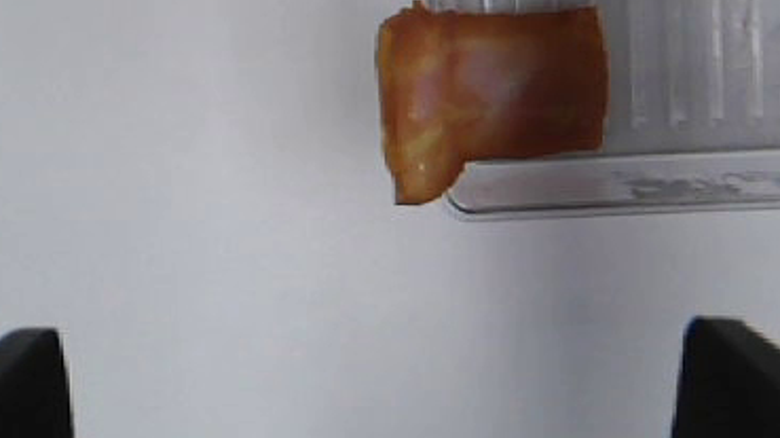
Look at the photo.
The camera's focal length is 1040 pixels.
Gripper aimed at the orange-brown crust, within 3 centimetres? Nope
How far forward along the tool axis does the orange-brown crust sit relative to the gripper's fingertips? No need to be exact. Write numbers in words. Nineteen centimetres
